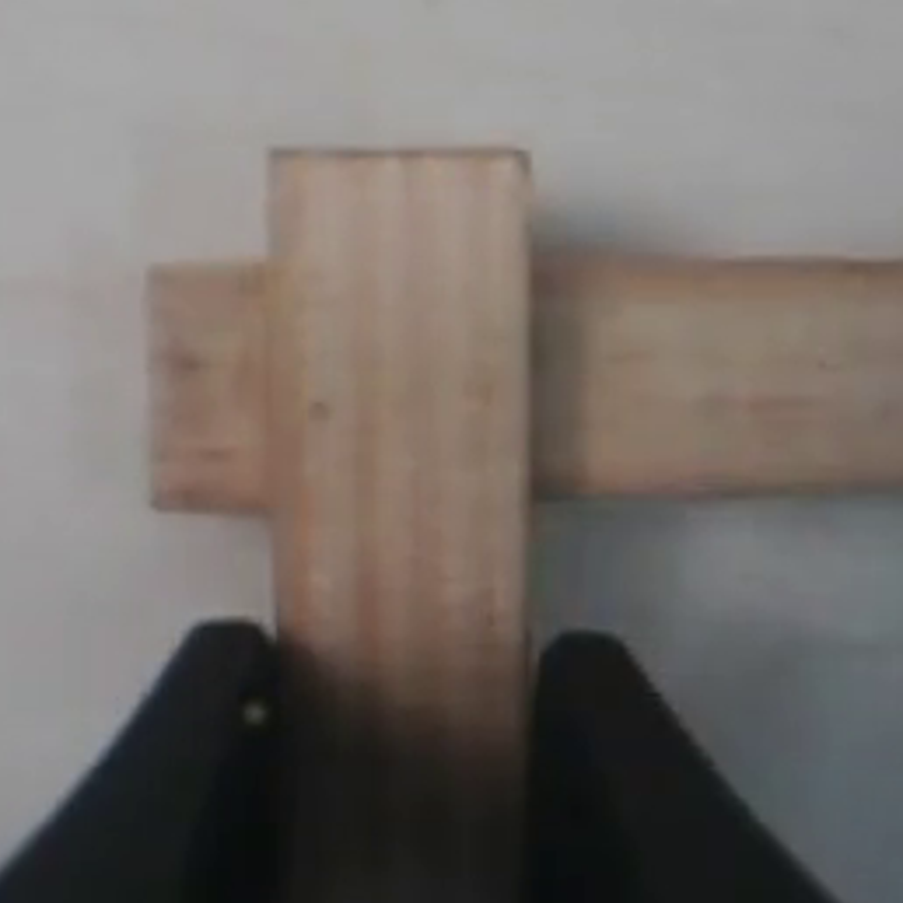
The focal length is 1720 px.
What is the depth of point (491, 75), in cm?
14.6
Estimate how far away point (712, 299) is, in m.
0.123
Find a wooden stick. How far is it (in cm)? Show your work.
Pixel: (404, 582)
Endpoints: (281, 682), (523, 682)
Apparent size = 523 - 281 = 242 px
Physical size ≈ 1.6 cm
Distance = focal length · physical size / apparent size = 1720 · 1.6 / 242 = 11.4 cm
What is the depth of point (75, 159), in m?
0.140
